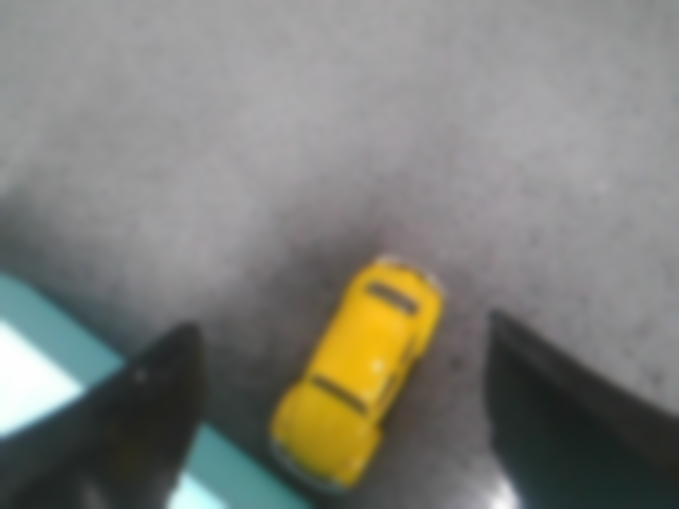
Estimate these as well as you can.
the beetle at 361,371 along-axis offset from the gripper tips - 9 cm
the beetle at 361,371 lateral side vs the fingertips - right
